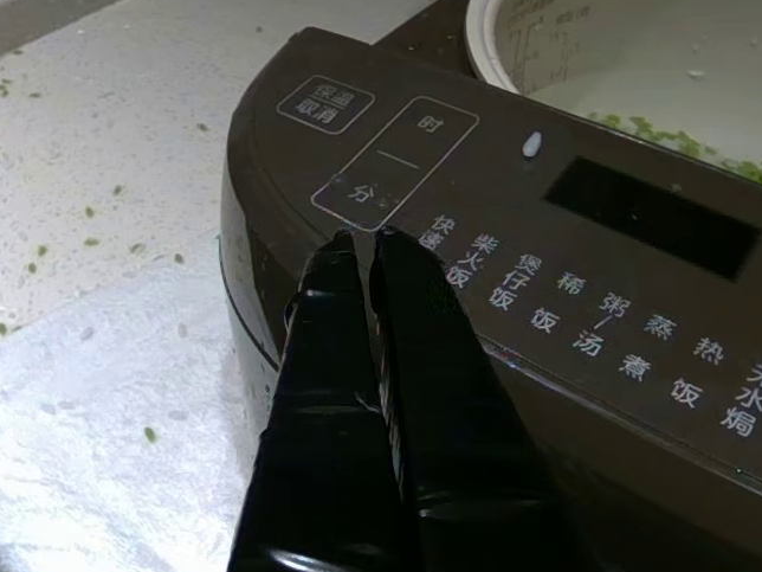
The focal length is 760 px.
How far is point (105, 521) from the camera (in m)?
0.326
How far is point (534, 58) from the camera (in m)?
0.342
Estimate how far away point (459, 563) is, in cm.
7.4
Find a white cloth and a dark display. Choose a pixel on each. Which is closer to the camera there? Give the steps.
White cloth: pixel (94, 509), depth ≈ 32.9 cm
Dark display: pixel (698, 235), depth ≈ 15.9 cm
Comparison: 15.9 < 32.9
Closer: dark display
